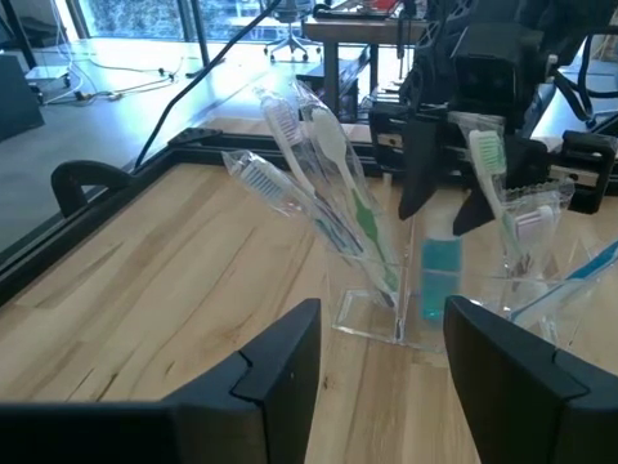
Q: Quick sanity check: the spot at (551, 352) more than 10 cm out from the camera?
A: No
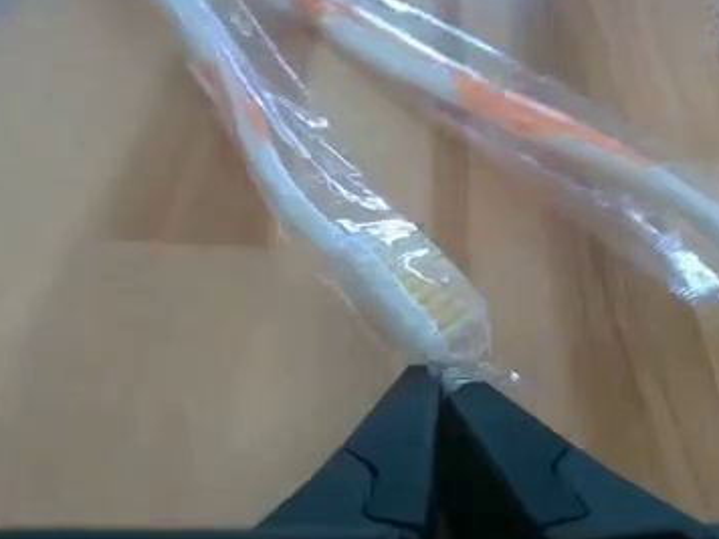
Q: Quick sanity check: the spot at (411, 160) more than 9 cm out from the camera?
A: Yes
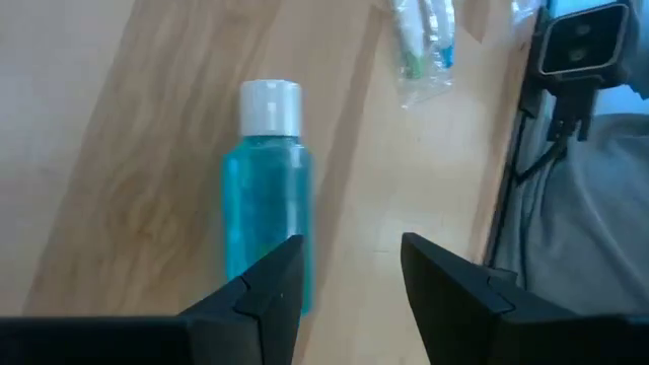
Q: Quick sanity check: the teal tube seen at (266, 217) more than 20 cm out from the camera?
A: No
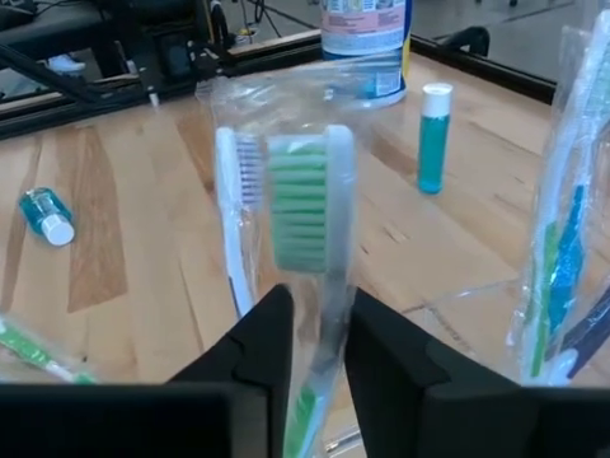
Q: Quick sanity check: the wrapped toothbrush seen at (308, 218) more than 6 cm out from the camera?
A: Yes
